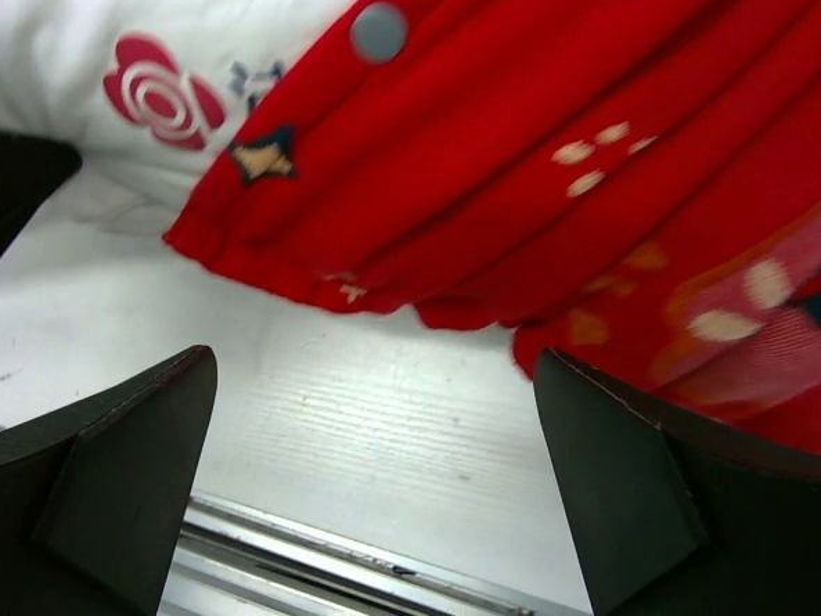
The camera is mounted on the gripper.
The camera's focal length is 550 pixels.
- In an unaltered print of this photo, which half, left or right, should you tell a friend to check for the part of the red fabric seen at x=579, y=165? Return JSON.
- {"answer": "right"}
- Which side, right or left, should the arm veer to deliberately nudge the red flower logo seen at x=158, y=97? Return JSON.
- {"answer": "left"}
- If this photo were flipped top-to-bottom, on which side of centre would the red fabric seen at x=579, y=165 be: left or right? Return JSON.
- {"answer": "right"}
